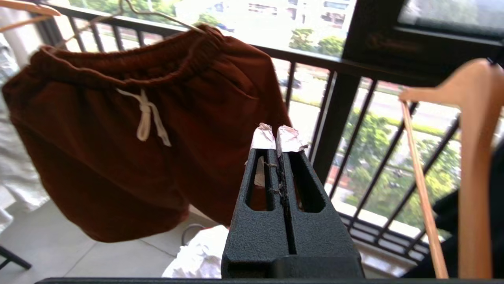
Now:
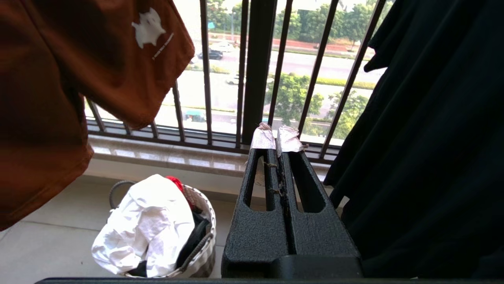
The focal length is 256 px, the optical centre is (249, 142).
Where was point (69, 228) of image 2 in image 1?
[146, 242]
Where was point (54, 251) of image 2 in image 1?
[132, 259]
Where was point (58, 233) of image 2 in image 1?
[138, 244]
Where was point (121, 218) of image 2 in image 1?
[188, 258]
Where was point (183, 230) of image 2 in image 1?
out of view
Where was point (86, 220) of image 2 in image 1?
[159, 239]
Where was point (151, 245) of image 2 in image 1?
out of view
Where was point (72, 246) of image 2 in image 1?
[145, 259]
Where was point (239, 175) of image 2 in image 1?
hidden
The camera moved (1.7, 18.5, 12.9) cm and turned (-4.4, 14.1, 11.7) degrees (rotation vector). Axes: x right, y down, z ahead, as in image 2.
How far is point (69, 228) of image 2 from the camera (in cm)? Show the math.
Same point in image 1: (146, 242)
Lens distortion: small
Corrected for the turn = (146, 242) rotated by (4.4, -14.1, -11.7) degrees = (93, 259)
Shift in y = 259 - 228 = 31 px
Pixels from centre = 259 - 142 = 117 px
Depth = (focal length * move down - pixels from centre * move ahead) / shift = (256 * 18.5 - 117 * 12.9) / 31 = (4736 - 1509.3) / 31 = 3226.7 / 31 = 104.1 cm
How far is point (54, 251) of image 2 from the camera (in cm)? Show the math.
Same point in image 1: (132, 259)
Lens distortion: small
Corrected for the turn = (132, 259) rotated by (4.4, -14.1, -11.7) degrees = (81, 281)
Shift in y = 281 - 251 = 30 px
Pixels from centre = 281 - 142 = 139 px
Depth = (focal length * move down - pixels from centre * move ahead) / shift = (256 * 18.5 - 139 * 12.9) / 30 = (4736 - 1793.1) / 30 = 2942.9 / 30 = 98.1 cm
